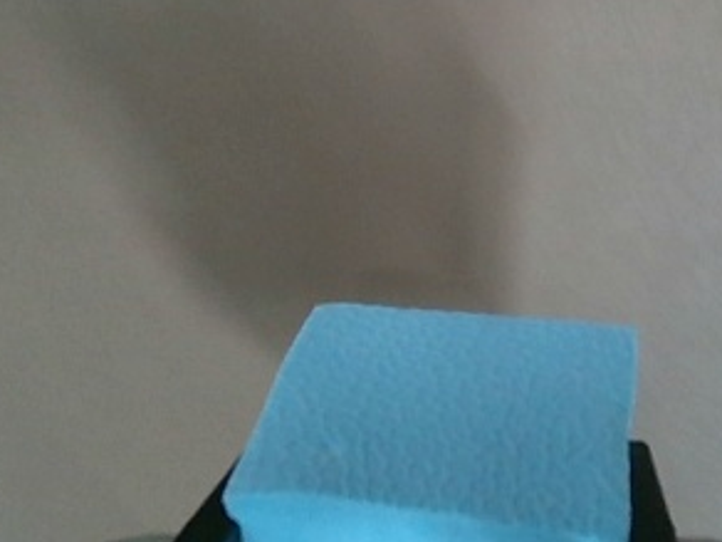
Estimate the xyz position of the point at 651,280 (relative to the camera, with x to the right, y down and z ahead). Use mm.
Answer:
(71, 3, 230)

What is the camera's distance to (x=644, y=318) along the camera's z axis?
234mm

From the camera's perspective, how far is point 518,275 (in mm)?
233

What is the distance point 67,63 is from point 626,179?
13.0cm

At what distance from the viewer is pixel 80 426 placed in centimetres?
26.2

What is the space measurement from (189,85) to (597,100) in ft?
0.30

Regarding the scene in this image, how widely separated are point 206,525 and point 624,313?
13.0 cm

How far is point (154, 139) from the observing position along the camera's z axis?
0.23 m

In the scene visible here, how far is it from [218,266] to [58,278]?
0.128 feet

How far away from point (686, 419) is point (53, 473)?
0.541ft

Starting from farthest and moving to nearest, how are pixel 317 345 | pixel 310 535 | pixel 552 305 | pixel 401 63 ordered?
pixel 552 305 → pixel 401 63 → pixel 317 345 → pixel 310 535

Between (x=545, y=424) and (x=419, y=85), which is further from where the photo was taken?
(x=419, y=85)

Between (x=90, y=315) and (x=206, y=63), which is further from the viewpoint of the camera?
(x=90, y=315)

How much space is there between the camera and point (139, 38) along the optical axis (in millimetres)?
218

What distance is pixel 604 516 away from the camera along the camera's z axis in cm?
12.7

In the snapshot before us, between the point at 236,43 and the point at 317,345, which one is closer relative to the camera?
the point at 317,345

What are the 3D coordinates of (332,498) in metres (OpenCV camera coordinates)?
(-0.003, 0.030, 0.133)

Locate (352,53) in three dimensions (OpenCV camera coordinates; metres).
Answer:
(-0.002, -0.049, 0.214)

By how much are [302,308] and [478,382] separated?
3.70 inches

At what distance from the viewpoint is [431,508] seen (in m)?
0.13

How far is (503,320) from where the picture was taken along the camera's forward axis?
0.17m

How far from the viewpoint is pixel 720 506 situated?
255 mm

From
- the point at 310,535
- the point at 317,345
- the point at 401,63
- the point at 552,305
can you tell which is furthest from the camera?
the point at 552,305
